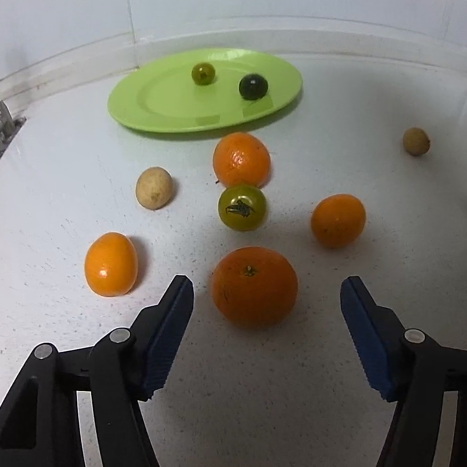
Q1. Would a small pan to the left move the green plate at (x=158, y=98) closer to the edge of the picture?
A1. no

Q2. Turning the photo upside down by spinning it 180 degrees, on which side would the green plate at (x=158, y=98) appear, right or left?
A2. right

